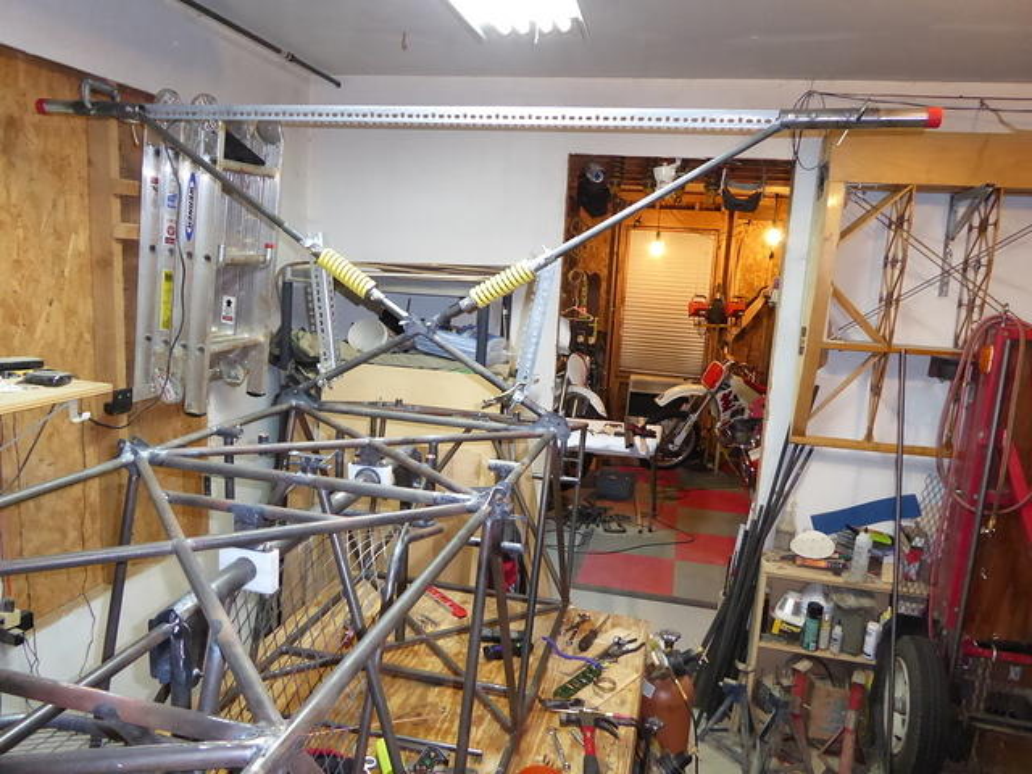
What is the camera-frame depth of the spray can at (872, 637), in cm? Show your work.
Edges: (875, 620), (868, 658)
True size across the view ≈ 15.2 cm
Apparent size = √((875 - 868)² + (658 - 620)²) = 39 px
Focal length ≈ 740 px
Depth = focal length · true size / apparent size = 740 · 15.2 / 39 = 288.4 cm
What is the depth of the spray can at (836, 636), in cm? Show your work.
Edges: (838, 623), (833, 652)
True size across the view ≈ 13.4 cm
Apparent size = √((838 - 833)² + (652 - 623)²) = 29 px
Depth = focal length · true size / apparent size = 740 · 13.4 / 29 = 341.9 cm
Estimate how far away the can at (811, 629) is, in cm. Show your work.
Edges: (816, 601), (808, 650)
True size across the view ≈ 20.0 cm
Apparent size = √((816 - 808)² + (650 - 601)²) = 50 px
Depth = focal length · true size / apparent size = 740 · 20.0 / 50 = 296.0 cm
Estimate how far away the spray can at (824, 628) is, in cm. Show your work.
Edges: (827, 612), (823, 649)
True size across the view ≈ 17.3 cm
Apparent size = √((827 - 823)² + (649 - 612)²) = 37 px
Depth = focal length · true size / apparent size = 740 · 17.3 / 37 = 346.0 cm
